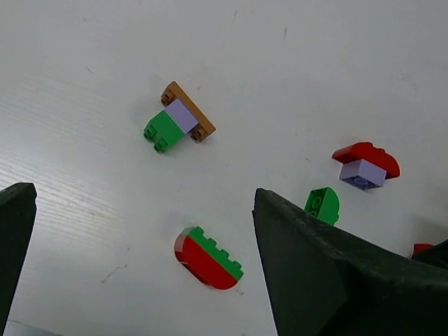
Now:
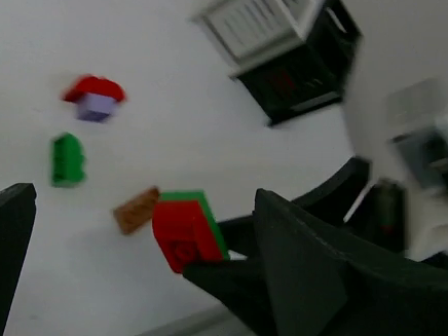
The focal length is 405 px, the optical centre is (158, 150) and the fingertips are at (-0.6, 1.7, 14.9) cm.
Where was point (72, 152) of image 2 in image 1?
[328, 208]
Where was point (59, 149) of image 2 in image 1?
[316, 201]
